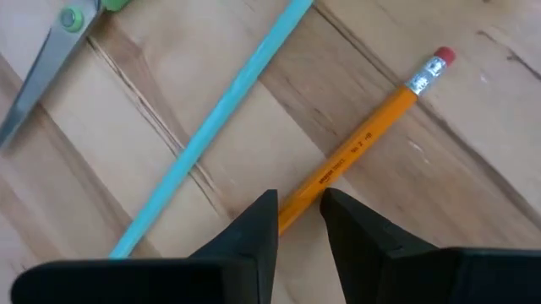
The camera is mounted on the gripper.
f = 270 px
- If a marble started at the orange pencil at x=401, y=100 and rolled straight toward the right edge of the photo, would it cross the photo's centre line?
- no
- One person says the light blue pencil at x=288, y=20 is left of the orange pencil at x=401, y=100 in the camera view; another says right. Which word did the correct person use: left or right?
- left
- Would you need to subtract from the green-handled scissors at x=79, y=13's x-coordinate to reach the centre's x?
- no
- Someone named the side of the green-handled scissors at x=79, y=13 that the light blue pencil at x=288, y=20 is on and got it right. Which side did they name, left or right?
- right
